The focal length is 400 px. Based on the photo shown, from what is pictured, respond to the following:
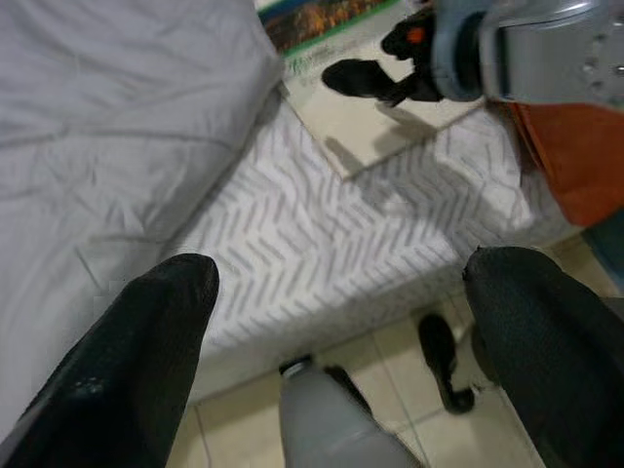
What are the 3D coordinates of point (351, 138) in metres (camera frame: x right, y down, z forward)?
(0.037, -0.100, 0.417)

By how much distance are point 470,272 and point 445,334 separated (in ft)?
2.497

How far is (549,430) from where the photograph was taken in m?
0.068

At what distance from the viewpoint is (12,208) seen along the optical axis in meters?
0.325

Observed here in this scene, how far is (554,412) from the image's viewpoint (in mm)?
66

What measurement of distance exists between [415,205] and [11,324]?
0.366 m

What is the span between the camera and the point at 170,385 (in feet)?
0.235

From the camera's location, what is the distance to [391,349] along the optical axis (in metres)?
0.808

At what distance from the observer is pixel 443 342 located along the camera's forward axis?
791mm

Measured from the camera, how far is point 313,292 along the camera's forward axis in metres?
0.390

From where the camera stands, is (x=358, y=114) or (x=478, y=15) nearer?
(x=478, y=15)

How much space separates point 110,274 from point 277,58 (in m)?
0.267

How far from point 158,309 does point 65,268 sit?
293 millimetres

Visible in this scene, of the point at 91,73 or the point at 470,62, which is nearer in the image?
the point at 470,62

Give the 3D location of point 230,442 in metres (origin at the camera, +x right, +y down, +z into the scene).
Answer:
(-0.165, 0.400, 0.748)

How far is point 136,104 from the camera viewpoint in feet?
1.171
